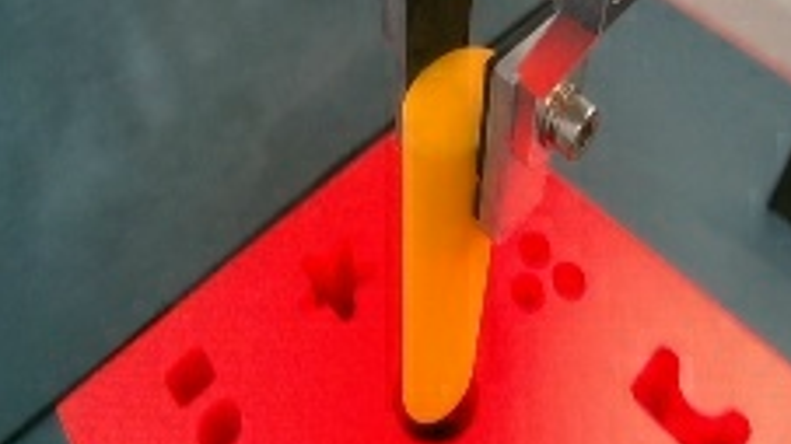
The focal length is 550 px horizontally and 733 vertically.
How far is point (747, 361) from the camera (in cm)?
22.6
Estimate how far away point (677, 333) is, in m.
0.234
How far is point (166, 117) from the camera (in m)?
0.307
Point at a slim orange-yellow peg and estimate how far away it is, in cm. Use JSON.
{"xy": [446, 253], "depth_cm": 14.9}
